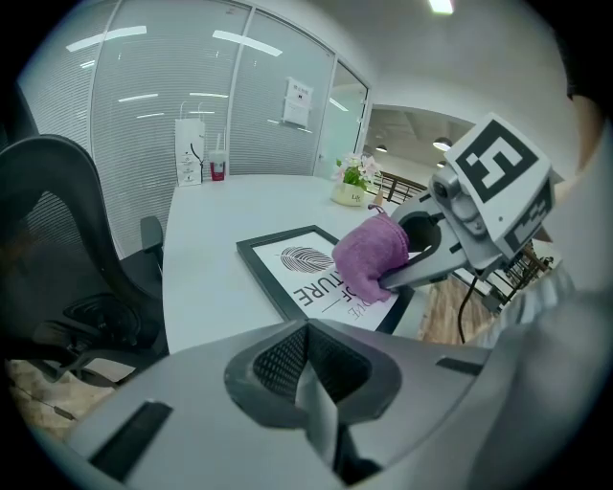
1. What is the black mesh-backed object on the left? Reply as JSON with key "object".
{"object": "office chair"}
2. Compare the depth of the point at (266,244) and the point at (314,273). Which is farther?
The farther one is the point at (266,244).
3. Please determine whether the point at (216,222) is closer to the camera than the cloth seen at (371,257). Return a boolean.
false
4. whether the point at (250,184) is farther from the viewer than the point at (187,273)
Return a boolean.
true
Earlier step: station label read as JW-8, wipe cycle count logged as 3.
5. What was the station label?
It was JW-8.
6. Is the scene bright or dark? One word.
Bright
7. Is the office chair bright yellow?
No, the office chair is black.
